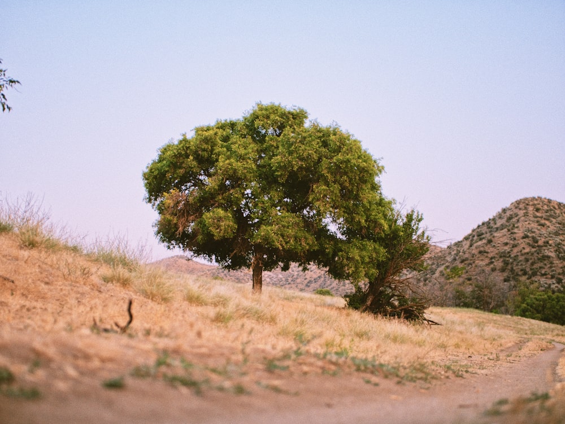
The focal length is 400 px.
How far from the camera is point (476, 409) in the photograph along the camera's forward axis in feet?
13.2

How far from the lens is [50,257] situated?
10.5 m

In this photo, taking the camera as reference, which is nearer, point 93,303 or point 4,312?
point 4,312

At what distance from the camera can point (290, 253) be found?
1828cm

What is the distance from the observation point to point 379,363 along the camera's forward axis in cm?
625

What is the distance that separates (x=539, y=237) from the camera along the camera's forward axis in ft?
208

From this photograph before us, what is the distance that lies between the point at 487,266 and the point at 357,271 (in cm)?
5284

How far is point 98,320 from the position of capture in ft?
23.1

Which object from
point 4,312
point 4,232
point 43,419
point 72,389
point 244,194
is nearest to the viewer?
point 43,419

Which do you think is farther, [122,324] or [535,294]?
[535,294]

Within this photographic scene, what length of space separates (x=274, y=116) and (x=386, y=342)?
38.9 ft

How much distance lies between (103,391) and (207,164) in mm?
15868

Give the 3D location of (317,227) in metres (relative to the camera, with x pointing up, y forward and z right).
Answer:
(-0.69, 17.89, 1.56)

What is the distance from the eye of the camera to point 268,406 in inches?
130

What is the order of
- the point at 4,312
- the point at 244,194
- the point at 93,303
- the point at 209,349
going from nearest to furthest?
the point at 209,349 < the point at 4,312 < the point at 93,303 < the point at 244,194

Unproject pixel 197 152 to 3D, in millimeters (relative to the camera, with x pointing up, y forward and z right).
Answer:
(2676, 17797, -3799)

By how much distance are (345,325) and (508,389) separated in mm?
6531

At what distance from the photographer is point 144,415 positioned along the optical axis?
2584 millimetres

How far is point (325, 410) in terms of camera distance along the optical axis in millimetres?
3561

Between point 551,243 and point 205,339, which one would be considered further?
point 551,243

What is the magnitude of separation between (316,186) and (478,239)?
211ft

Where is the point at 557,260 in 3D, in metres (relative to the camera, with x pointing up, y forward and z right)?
(-7.17, 58.78, 40.56)

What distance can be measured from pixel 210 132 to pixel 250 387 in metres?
15.4
